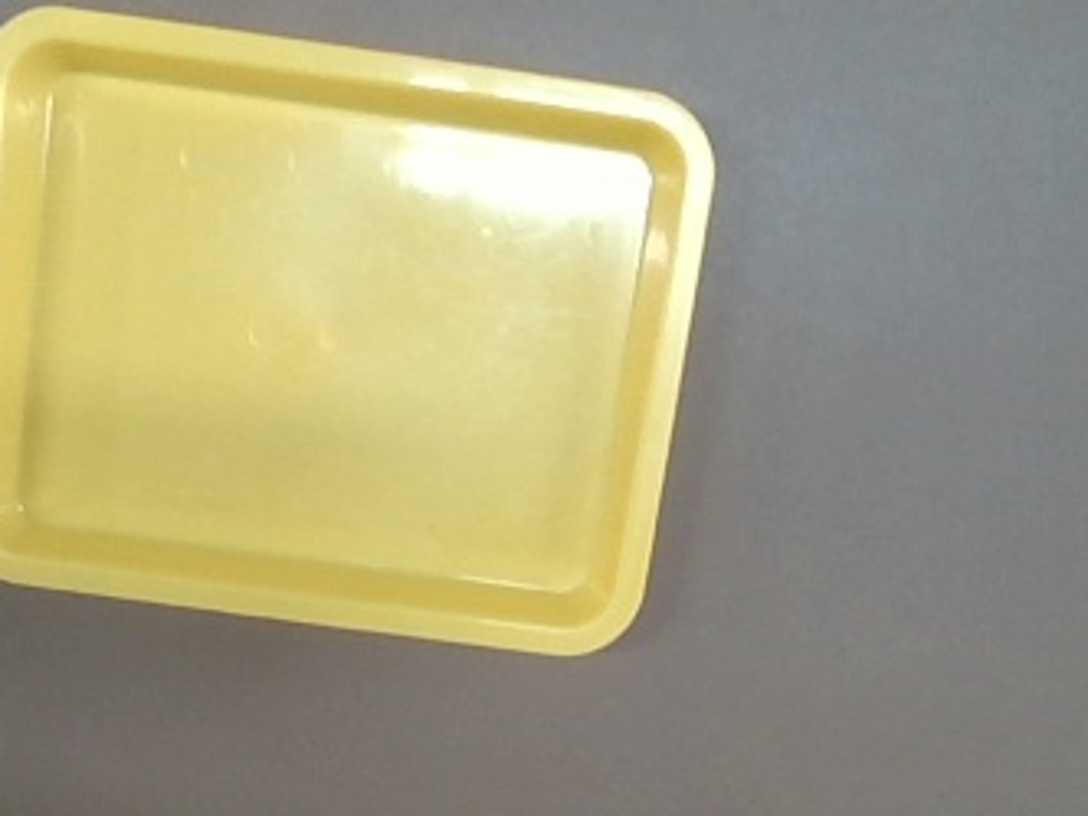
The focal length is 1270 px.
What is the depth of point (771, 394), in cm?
61.3
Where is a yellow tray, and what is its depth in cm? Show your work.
Position in the image: (332, 335)
Edges: (275, 618), (356, 50)
Span in the image = √((356 - 275)² + (618 - 50)²) = 574 px
True span ≈ 26.4 cm
Distance from the camera = focal length × true span / span in the image = 1270 × 26.4 / 574 = 58.4 cm
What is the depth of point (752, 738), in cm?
64.5
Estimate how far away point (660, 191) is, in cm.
59.0
